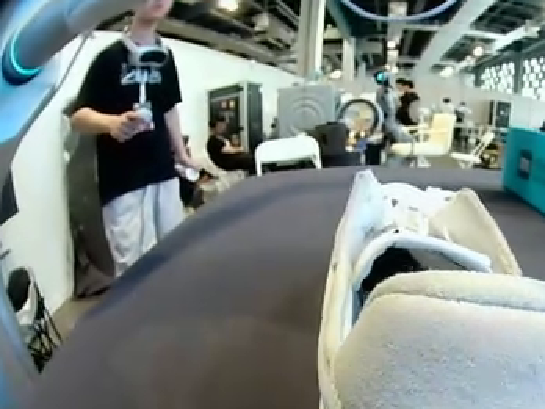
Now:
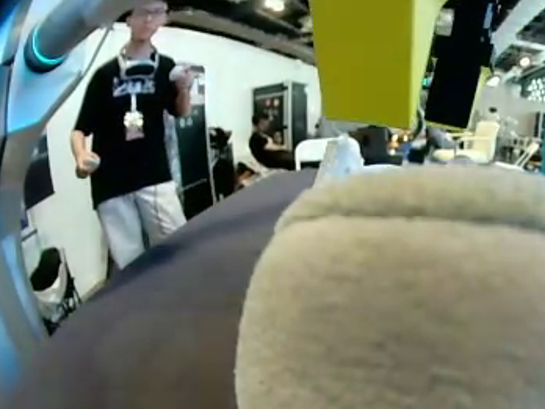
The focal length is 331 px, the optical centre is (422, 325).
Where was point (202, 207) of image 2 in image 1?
hidden
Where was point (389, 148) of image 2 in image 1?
[346, 144]
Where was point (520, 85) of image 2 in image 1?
[474, 74]
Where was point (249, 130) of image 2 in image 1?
[206, 134]
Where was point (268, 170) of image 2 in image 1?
[226, 173]
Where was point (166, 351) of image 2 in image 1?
[189, 359]
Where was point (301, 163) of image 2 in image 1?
[262, 166]
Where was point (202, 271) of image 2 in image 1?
[202, 280]
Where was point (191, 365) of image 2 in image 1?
[221, 370]
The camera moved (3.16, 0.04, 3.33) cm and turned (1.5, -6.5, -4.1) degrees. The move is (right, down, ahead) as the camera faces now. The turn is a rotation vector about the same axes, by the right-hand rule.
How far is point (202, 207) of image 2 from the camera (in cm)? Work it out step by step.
In image 1: hidden, so can't triangulate
Depth: about 233.5 cm
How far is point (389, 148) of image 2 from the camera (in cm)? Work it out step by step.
In image 1: (346, 144)
Lens distortion: too large to triangulate
Depth: about 239.5 cm
